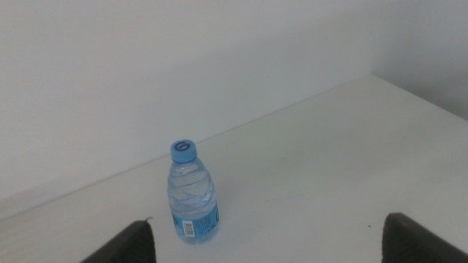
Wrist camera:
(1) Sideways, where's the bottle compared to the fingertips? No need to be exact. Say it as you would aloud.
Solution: left by three inches
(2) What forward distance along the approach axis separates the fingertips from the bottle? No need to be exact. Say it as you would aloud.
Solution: thirteen inches
